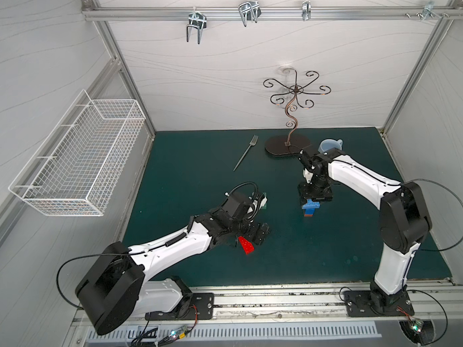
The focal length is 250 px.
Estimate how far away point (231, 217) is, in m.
0.652
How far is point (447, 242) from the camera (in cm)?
88.7
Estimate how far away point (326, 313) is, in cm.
74.4
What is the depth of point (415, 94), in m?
1.060
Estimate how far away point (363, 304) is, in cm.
75.3
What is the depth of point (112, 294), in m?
0.414
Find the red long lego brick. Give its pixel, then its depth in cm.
(248, 247), 85.6 cm
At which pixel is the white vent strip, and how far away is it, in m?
(275, 327), 0.722 m
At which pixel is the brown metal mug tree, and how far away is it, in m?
(282, 145), 1.169 m
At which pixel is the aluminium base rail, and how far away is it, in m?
(437, 303), 0.680 m
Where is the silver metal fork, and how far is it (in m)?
(255, 138), 1.190 m
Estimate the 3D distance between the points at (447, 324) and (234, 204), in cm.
66.6
